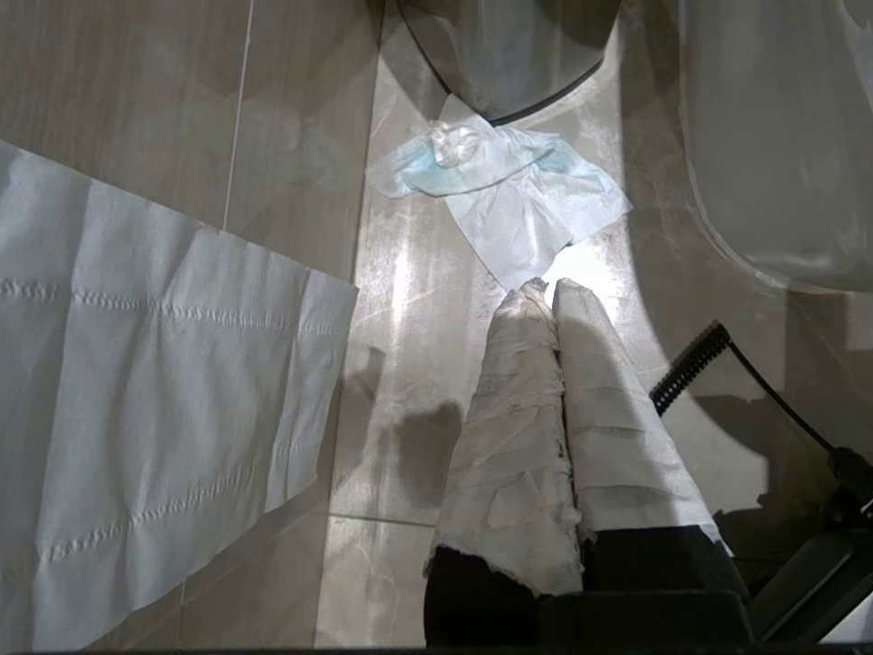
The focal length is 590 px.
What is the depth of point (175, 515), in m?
0.17
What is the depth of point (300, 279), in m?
0.24
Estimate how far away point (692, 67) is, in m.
0.64
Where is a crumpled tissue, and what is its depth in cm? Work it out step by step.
Pixel: (500, 182)
Endpoints: (464, 235), (542, 133)
Apparent size = √((542 − 464)² + (235 − 133)²) = 128 px
True size ≈ 14.0 cm
Distance from the camera = focal length × true size ÷ apparent size = 590 × 14.0 ÷ 128 = 64.5 cm
